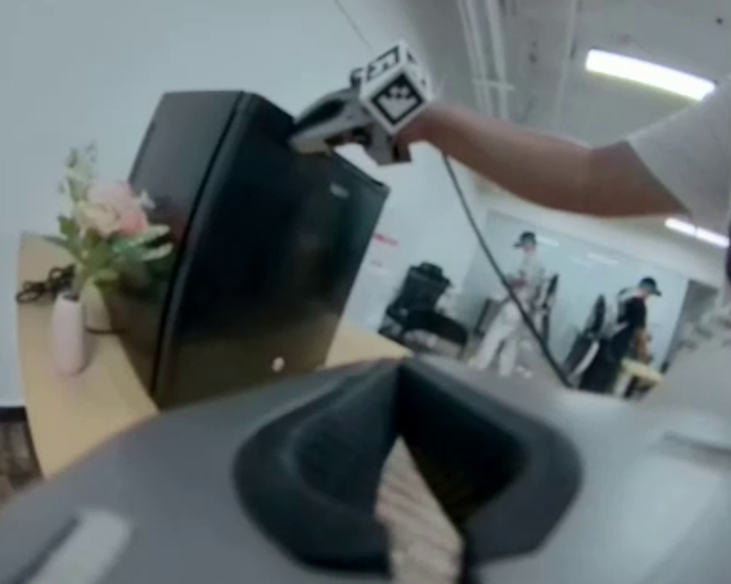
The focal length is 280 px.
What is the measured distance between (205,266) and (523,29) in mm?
3342

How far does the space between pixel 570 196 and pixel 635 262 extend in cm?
498.4

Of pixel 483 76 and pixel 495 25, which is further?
pixel 483 76

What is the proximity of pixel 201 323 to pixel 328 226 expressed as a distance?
0.261 m

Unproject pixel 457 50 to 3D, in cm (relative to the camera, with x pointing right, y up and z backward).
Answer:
(88.4, 233.2, -205.4)

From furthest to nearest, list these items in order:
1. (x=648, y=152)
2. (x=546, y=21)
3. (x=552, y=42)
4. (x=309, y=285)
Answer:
(x=552, y=42), (x=546, y=21), (x=309, y=285), (x=648, y=152)

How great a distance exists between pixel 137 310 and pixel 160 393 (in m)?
0.135

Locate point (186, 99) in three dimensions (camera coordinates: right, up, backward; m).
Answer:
(-0.313, 0.301, -0.370)

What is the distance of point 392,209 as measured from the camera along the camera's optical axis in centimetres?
207.5

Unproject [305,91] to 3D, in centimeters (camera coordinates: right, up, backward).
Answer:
(-30.4, 91.7, -111.7)

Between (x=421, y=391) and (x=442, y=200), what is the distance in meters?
3.509

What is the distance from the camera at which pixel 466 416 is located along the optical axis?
0.081m

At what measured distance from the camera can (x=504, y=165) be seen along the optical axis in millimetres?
287

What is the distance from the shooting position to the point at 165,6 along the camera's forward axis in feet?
1.718

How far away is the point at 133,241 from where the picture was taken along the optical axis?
33.4 cm

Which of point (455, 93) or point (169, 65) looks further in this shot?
point (455, 93)

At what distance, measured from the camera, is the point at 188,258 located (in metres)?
0.333

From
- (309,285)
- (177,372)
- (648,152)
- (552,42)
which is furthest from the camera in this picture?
(552,42)

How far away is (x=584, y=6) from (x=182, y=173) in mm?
3061

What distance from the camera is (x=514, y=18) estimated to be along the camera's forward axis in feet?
5.041

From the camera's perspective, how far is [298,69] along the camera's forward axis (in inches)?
40.06

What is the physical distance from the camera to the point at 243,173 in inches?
12.76

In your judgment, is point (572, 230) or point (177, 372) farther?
point (572, 230)
